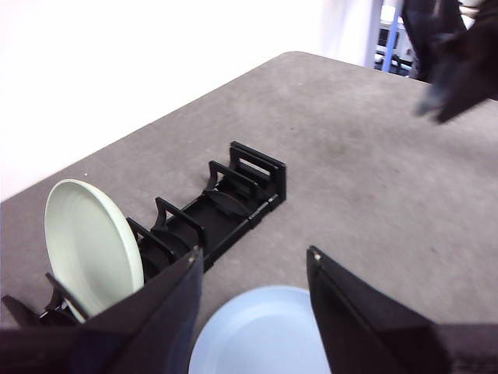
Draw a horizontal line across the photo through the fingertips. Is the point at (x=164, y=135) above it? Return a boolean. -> True
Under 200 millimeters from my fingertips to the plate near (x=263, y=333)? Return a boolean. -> False
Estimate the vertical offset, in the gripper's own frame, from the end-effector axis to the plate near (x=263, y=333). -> 249 millimeters down
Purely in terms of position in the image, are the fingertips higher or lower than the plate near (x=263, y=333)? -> Higher
